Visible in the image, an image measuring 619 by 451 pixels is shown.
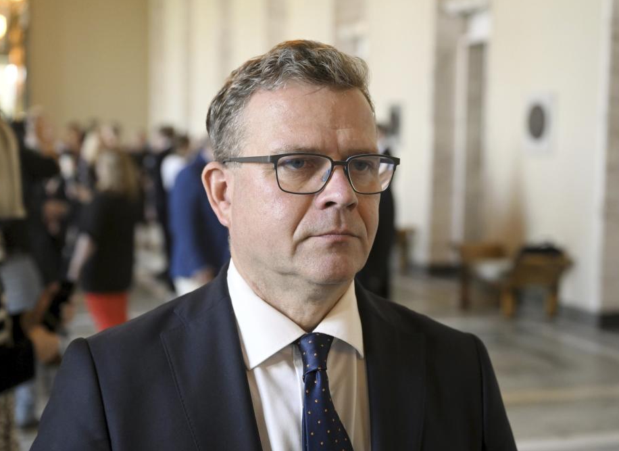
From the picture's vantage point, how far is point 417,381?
176 cm

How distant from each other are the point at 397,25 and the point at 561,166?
5193mm

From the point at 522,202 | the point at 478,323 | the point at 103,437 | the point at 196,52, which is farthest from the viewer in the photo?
the point at 196,52

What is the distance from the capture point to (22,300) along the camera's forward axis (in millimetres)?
4237

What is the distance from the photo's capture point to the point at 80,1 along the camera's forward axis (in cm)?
3117

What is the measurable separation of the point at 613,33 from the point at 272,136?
27.6 feet

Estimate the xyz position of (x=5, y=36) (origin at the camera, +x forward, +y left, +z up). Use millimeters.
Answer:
(20970, 8089, 5028)

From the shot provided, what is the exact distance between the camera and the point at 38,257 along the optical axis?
4930mm

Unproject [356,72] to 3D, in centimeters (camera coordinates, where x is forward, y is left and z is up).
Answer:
(173, -10, 34)

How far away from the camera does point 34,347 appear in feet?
11.8

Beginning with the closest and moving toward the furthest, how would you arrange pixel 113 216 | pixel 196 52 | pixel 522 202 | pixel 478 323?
pixel 113 216 < pixel 478 323 < pixel 522 202 < pixel 196 52

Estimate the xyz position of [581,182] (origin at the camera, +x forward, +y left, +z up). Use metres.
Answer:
(9.68, -3.32, 0.53)

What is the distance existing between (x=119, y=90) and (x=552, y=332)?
1021 inches

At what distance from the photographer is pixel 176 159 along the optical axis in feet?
38.0

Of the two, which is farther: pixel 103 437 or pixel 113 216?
pixel 113 216

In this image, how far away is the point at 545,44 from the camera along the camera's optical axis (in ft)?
34.0

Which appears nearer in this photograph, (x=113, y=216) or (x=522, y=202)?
(x=113, y=216)

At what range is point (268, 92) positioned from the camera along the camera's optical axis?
1.67 meters

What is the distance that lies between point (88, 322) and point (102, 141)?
2.27 m

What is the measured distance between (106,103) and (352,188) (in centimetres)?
3153

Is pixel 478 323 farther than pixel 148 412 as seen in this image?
Yes

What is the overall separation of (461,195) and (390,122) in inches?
85.0

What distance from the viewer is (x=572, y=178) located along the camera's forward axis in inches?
388
